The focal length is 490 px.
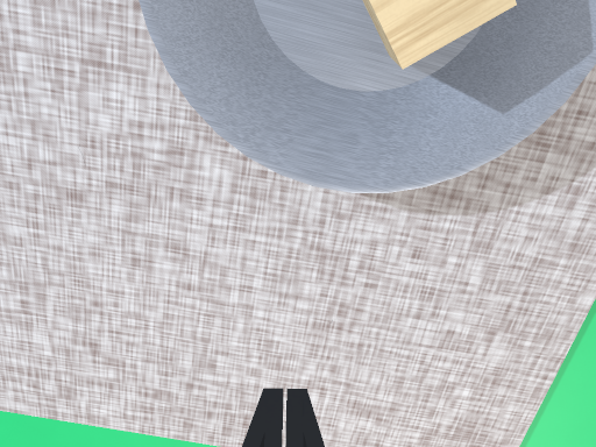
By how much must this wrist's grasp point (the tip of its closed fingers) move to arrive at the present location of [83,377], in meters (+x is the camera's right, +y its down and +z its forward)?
(-0.108, 0.046, 0.160)

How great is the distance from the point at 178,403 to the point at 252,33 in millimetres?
187

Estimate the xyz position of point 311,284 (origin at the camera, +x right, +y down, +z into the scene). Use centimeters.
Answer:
(0.6, 2.7, 22.0)

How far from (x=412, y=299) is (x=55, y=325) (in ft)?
0.562

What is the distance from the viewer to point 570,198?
19.6cm

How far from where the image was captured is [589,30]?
0.153 meters

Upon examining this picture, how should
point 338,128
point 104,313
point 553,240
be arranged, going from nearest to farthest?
point 338,128 < point 553,240 < point 104,313

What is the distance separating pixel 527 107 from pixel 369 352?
0.130 metres

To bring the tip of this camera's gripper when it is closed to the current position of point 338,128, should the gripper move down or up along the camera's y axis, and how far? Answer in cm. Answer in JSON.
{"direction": "up", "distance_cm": 6.8}

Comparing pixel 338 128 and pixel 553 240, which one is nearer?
pixel 338 128

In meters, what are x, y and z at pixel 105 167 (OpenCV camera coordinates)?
(-0.079, -0.023, 0.202)

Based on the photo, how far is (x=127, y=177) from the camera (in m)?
0.203

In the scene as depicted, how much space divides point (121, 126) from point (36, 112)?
34 millimetres

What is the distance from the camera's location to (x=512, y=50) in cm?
16.4

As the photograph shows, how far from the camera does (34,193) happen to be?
0.209 metres

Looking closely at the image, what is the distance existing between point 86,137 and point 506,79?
0.523 feet

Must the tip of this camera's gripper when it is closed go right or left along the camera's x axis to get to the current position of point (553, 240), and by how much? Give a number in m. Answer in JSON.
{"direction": "right", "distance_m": 0.109}

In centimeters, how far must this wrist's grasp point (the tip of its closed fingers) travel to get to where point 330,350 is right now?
14.8

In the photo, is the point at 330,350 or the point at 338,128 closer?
the point at 338,128

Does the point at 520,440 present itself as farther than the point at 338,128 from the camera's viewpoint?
Yes

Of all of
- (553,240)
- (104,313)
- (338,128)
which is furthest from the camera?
(104,313)

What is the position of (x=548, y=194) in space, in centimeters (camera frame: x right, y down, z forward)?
(10.0, -1.1, 19.6)

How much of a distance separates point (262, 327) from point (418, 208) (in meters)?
0.092

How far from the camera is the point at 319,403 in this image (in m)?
0.250

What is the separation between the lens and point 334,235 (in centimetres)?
20.9

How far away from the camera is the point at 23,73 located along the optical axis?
0.614ft

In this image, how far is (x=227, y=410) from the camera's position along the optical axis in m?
0.256
